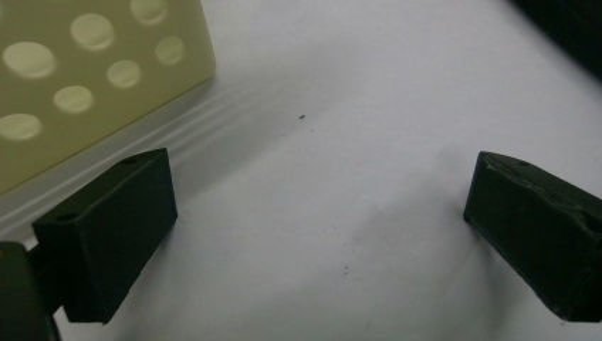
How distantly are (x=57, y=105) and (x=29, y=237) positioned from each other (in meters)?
0.042

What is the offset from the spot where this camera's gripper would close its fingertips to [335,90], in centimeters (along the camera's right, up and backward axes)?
(0.3, 3.2, -0.5)

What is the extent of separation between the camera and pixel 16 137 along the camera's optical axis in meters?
0.086

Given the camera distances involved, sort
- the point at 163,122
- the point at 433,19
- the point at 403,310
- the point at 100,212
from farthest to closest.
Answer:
1. the point at 433,19
2. the point at 163,122
3. the point at 403,310
4. the point at 100,212

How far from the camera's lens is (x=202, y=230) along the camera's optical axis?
0.310ft

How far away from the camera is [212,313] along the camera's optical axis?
85 mm

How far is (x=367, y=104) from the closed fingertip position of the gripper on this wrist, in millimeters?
30

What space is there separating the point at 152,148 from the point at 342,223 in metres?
0.069

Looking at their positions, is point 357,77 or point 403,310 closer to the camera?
point 403,310

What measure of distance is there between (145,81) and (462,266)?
0.370 ft

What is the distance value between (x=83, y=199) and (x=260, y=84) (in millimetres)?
73

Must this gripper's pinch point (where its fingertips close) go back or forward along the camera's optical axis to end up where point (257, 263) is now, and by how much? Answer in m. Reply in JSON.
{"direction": "back", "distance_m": 0.021}

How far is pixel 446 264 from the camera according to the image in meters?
0.091

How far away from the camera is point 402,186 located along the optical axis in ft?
0.331

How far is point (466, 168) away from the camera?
10.4 centimetres

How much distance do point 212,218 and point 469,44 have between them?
123 millimetres

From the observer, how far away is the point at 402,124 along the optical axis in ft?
0.364

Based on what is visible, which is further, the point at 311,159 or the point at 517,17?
the point at 517,17

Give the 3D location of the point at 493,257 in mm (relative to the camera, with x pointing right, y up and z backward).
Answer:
(58, -26, -92)

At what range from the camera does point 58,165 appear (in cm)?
10.2

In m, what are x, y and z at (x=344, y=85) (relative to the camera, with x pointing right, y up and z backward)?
(0.016, 0.032, -0.118)

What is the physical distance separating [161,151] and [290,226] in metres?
0.043

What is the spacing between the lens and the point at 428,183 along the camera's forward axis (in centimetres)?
10.1

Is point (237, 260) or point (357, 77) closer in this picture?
point (237, 260)

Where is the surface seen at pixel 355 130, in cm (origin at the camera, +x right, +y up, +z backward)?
(1.9, 1.4, -10.9)

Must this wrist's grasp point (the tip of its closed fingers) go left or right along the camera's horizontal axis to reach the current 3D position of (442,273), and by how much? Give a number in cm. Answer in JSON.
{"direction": "right", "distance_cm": 3.2}

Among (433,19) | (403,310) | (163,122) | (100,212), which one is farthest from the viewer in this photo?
(433,19)
